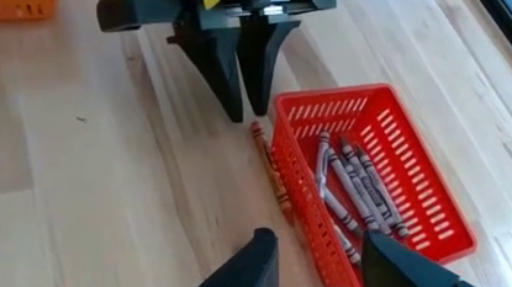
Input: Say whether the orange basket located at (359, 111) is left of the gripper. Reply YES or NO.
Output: NO
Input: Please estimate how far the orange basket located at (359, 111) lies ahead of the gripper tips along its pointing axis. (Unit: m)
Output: 0.253
